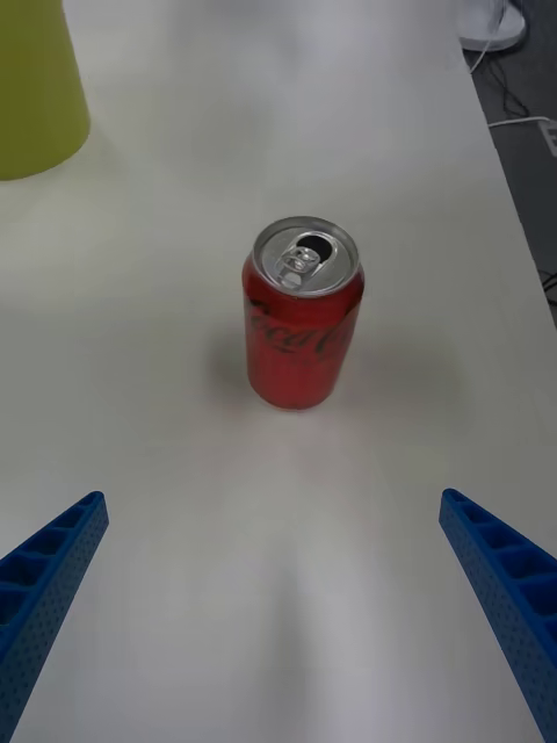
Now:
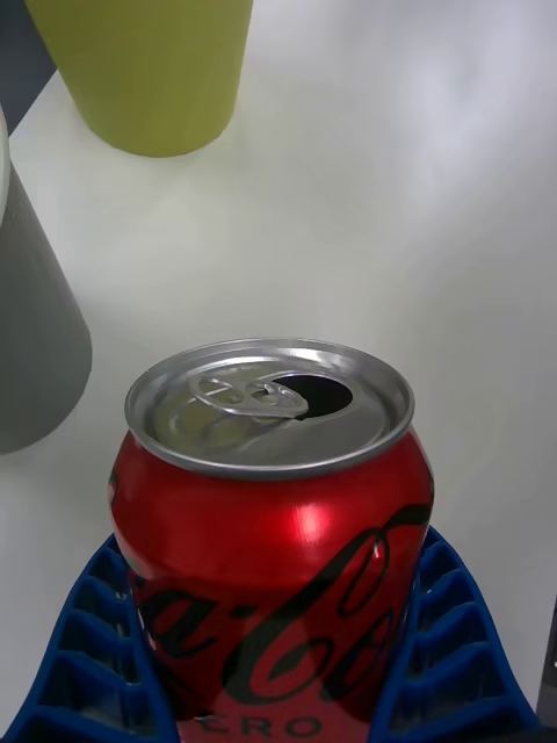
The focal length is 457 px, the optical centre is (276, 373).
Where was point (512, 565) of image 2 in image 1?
[523, 409]
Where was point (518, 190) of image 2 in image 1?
[375, 108]
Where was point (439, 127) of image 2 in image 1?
[284, 87]
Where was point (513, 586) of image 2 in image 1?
[535, 429]
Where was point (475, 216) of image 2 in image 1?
[344, 136]
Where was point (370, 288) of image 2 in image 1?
[265, 214]
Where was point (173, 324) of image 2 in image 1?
[72, 300]
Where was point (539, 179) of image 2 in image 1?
[390, 96]
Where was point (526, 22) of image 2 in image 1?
[330, 8]
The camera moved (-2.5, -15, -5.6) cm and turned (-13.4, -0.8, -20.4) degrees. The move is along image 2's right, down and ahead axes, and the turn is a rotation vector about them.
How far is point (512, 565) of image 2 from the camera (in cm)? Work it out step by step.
In image 1: (523, 409)
Lens distortion: small
Corrected for the turn = (523, 409) rotated by (13.4, 0.8, 20.4) degrees = (519, 389)
Disparity in y = 389 - 565 = -176 px
Pixels from centre = 389 - 373 = 16 px
Depth = (focal length * move down - pixels from centre * move ahead) / disparity = (457 * (-15) - 16 * (-5.6)) / (-176) = (-6855 - (-89.6)) / (-176) = -6765.4 / (-176) = 38.4 cm
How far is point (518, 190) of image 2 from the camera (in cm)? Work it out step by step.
In image 1: (375, 108)
Lens distortion: small
Corrected for the turn = (375, 108) rotated by (13.4, 0.8, 20.4) degrees = (523, 7)
Disparity in y = 7 - 190 = -183 px
Pixels from centre = 7 - 373 = -366 px
Depth = (focal length * move down - pixels from centre * move ahead) / disparity = (457 * (-15) - (-366) * (-5.6)) / (-183) = (-6855 - 2049.6) / (-183) = -8904.6 / (-183) = 48.7 cm
